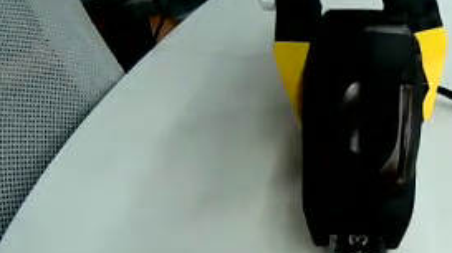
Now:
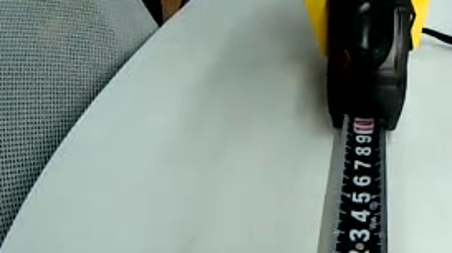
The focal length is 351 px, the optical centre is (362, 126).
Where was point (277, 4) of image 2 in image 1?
[257, 47]
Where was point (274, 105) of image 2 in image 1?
[242, 196]
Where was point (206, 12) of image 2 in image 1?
[177, 56]
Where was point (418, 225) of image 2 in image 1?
out of view
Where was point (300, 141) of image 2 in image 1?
out of view
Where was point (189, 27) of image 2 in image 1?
[156, 76]
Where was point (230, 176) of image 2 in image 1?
out of view
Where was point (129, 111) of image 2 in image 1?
[82, 189]
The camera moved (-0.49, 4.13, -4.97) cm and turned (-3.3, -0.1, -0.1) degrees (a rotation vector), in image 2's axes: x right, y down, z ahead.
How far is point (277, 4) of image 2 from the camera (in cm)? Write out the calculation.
In image 1: (257, 47)
Lens distortion: too large to triangulate
Depth ≈ 35.2 cm
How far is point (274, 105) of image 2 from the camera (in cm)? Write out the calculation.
In image 1: (242, 196)
Lens distortion: too large to triangulate
Depth ≈ 22.7 cm
